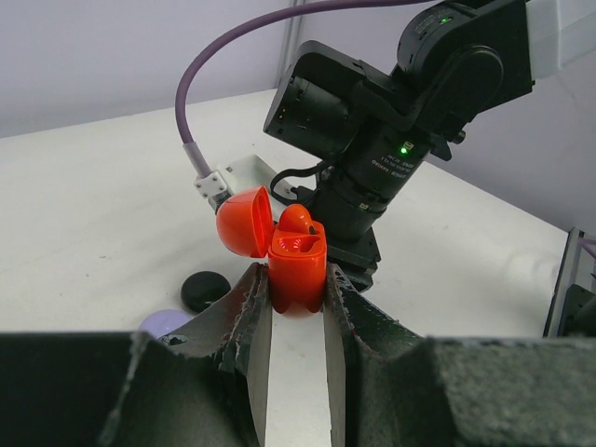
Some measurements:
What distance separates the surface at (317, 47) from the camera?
23.6 cm.
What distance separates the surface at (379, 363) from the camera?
4.3 cm.
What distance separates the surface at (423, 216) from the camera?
58.2 cm.
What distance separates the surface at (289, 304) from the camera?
12.5 cm.
